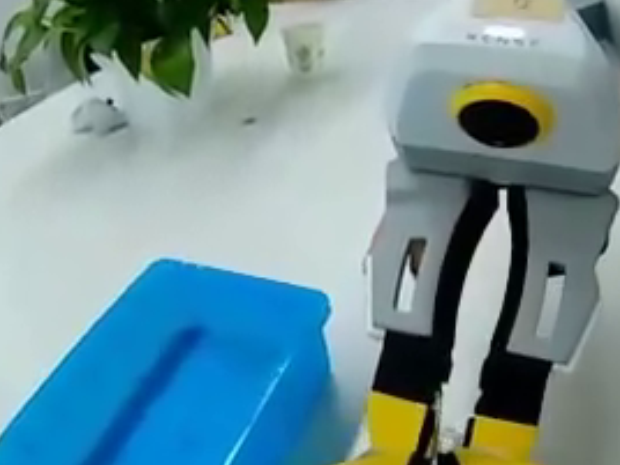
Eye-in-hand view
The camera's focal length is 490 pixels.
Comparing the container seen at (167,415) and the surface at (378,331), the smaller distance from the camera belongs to the surface at (378,331).
